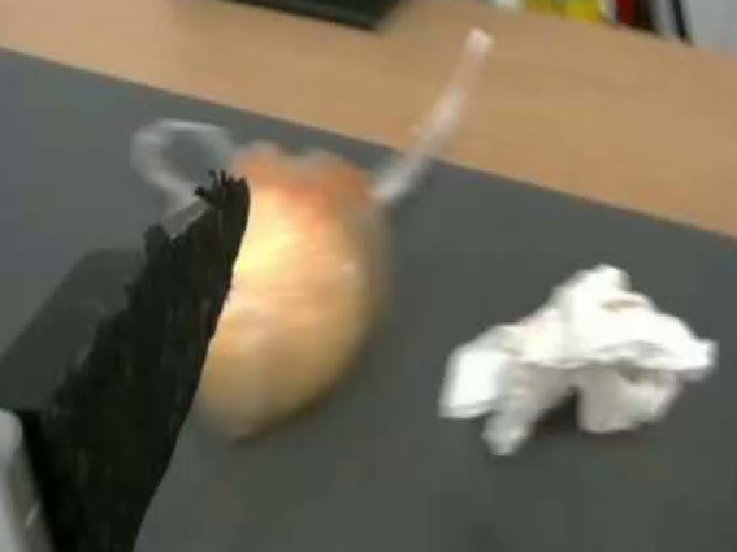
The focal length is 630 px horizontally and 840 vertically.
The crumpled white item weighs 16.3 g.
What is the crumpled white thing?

A tissue or paper towel

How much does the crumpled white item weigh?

16.3 g

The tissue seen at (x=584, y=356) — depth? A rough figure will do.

~9 inches.

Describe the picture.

A black gripper finger is in front of a blurry, rounded tan and orange object with pale strands at its top, with a crumpled white tissue nearby on a dark grey surface.

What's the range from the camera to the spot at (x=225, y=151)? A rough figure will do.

~14 inches.

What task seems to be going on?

Picking up or handling an object

